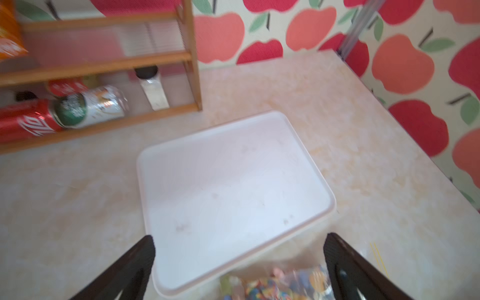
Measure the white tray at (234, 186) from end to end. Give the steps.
Real size: about 38.3 cm
Edges: (146, 229), (308, 154)
Apparent size = sqrt((308 - 146)^2 + (229 - 154)^2) = 179 px
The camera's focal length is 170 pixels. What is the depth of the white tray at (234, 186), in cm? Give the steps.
Distance from the camera = focal length * real size / apparent size = 170 * 38.3 / 179 = 36.4 cm
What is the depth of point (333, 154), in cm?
43.2
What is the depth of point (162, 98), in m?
0.38
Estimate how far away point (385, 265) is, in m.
0.33
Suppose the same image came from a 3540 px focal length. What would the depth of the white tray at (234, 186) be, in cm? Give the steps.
Distance from the camera = focal length * real size / apparent size = 3540 * 38.3 / 179 = 757.4 cm
